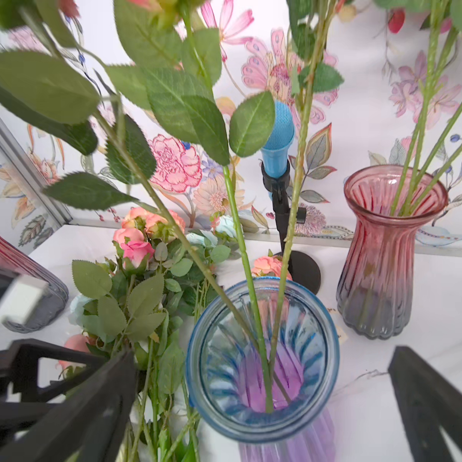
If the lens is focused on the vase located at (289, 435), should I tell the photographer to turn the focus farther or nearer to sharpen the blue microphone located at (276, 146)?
Farther
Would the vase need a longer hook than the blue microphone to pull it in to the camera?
No
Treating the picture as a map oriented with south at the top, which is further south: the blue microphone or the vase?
The blue microphone
